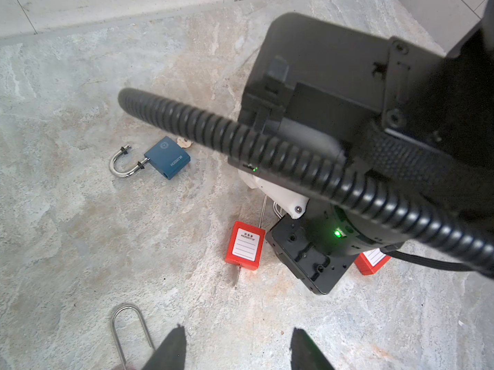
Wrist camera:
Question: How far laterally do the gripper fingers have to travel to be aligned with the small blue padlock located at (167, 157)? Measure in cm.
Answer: Left 8.6 cm.

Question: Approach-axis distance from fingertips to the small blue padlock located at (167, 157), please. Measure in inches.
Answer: 9.1 in.

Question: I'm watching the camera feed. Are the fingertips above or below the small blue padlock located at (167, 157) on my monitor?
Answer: Below.

